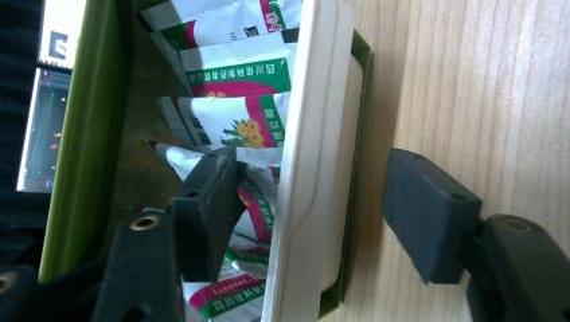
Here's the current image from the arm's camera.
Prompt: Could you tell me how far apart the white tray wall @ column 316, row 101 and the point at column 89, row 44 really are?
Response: 9 centimetres.

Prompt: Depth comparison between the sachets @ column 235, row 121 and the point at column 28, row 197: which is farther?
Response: The point at column 28, row 197.

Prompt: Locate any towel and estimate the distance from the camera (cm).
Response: No towel in view.

